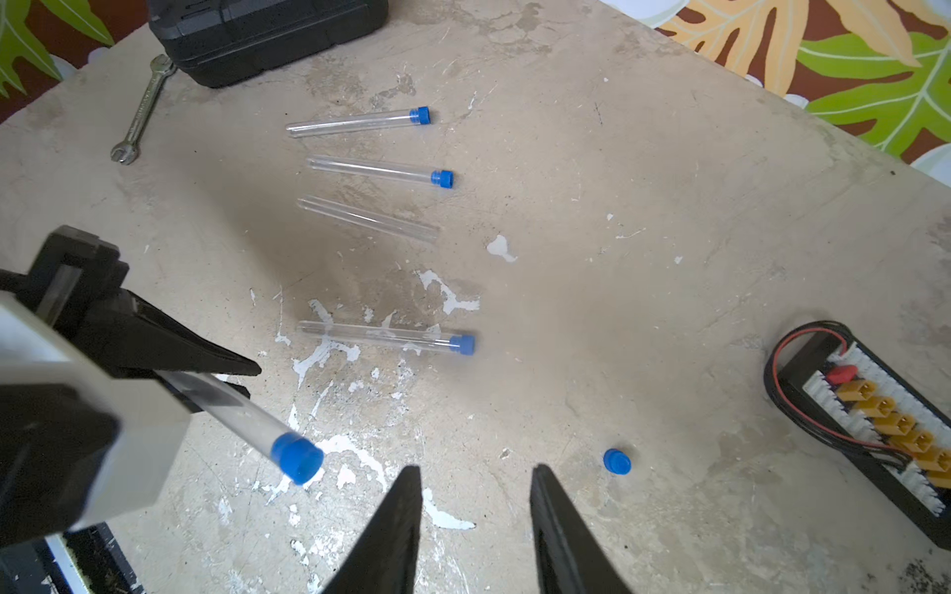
Measured against the claw, the loose stopper at pixel 617,461 lies right.
Compared with the jaws, the seated stopper at pixel 295,459 is off to the left.
The gap between the jaw tips and the open test tube is about 291mm.
From where the picture was taken, the loose stopper at pixel 617,461 is about 247mm away.
